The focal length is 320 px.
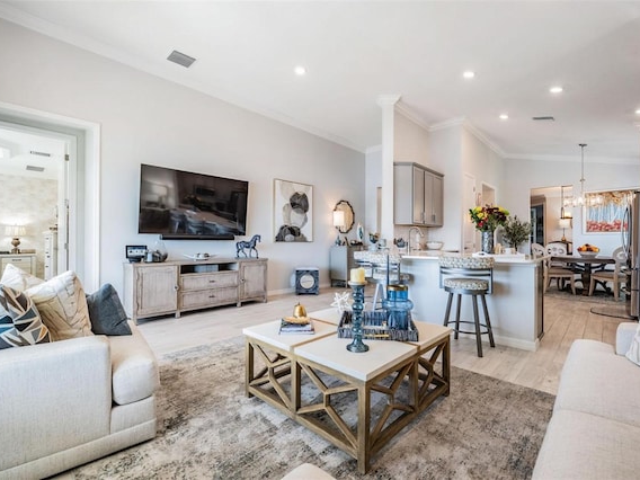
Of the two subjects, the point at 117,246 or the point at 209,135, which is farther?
the point at 209,135

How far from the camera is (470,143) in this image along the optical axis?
5825 millimetres

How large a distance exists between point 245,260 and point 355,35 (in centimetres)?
320

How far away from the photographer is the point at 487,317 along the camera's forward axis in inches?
116

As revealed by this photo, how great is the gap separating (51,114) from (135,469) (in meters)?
3.71

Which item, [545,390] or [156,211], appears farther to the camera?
[156,211]

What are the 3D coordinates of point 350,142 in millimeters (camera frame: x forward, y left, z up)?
(7035, -685, 2125)

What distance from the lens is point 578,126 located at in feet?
17.7

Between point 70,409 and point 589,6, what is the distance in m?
4.50

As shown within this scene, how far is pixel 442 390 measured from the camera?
206 cm

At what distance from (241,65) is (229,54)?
26 centimetres

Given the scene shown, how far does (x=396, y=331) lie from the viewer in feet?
6.07

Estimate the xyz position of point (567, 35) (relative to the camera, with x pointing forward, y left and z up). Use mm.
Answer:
(3093, -2415, 1994)

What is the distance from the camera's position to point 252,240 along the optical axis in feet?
16.9

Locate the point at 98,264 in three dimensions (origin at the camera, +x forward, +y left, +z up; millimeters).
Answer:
(3859, 2588, -284)

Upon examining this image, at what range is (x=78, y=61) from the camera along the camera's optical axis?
12.0ft

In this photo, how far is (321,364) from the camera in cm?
161

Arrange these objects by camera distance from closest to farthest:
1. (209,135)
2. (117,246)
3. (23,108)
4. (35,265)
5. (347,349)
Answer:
(347,349), (23,108), (117,246), (209,135), (35,265)

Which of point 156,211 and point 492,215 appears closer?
point 492,215

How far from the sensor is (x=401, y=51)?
11.6ft

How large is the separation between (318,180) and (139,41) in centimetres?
361

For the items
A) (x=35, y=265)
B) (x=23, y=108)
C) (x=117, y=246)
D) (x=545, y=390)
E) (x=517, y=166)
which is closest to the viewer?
(x=545, y=390)

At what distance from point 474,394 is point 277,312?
9.28ft
